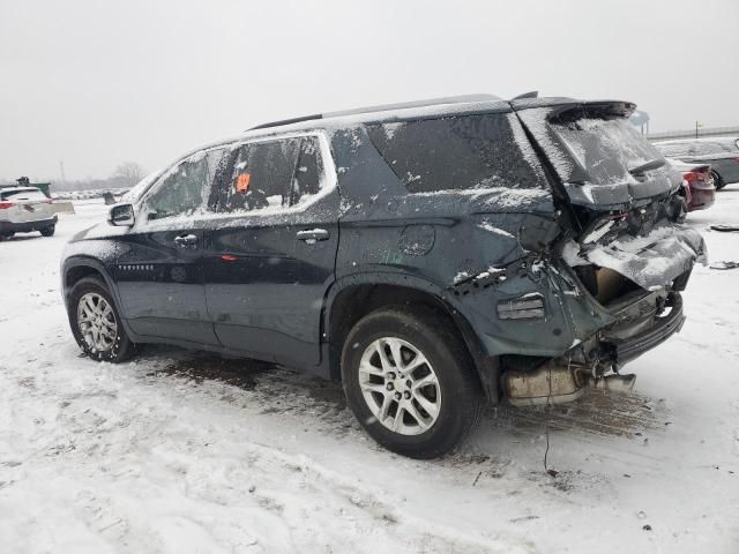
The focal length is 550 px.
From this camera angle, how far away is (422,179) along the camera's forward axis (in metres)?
2.76

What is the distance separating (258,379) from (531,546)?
251 cm

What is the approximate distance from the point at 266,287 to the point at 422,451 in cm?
133

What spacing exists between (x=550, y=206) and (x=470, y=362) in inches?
33.6

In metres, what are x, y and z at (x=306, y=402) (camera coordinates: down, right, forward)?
(0.86, -0.43, 3.75)

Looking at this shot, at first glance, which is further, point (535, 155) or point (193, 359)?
point (193, 359)

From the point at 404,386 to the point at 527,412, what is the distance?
0.99m

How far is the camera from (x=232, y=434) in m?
3.31

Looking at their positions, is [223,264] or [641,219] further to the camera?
[223,264]

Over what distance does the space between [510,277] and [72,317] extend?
13.5ft

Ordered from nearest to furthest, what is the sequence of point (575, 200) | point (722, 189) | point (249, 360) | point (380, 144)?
point (575, 200) < point (380, 144) < point (249, 360) < point (722, 189)

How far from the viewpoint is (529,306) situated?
7.90ft

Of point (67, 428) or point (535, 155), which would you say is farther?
point (67, 428)

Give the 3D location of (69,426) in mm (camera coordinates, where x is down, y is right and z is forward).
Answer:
(963, -1929, 3533)

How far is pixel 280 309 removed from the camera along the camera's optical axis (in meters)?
3.32

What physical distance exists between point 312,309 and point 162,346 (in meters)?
2.66

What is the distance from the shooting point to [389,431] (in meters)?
2.96

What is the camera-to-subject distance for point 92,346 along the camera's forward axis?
480 centimetres

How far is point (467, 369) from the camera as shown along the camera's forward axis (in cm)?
268

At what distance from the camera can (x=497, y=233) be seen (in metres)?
2.47

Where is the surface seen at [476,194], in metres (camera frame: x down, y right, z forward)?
(-0.39, 0.50, 2.56)

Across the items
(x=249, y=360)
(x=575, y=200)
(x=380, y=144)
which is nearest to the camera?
(x=575, y=200)

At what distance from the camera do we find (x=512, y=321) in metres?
2.46
